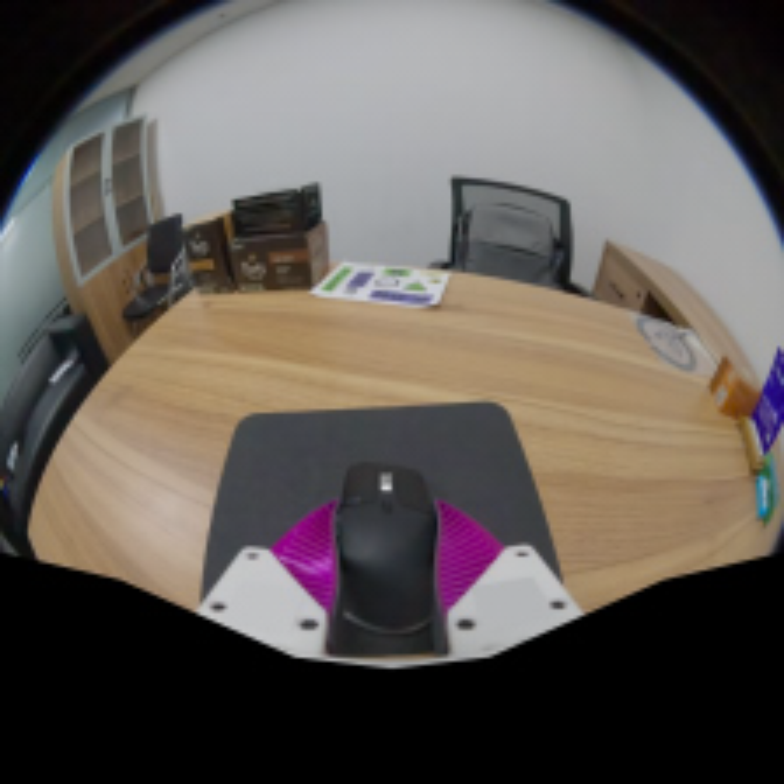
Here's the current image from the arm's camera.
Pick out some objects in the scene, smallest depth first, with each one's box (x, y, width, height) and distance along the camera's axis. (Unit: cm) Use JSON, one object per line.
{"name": "black mouse pad", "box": [203, 402, 357, 193], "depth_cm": 23.7}
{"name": "black box", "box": [231, 182, 91, 56], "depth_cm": 36.8}
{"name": "brown cardboard box", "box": [182, 217, 52, 77], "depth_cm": 42.4}
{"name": "brown cardboard box", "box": [231, 220, 98, 70], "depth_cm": 42.9}
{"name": "black mesh office chair", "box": [434, 178, 154, 120], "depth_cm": 76.0}
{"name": "black mesh office chair", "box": [122, 214, 70, 108], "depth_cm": 147.5}

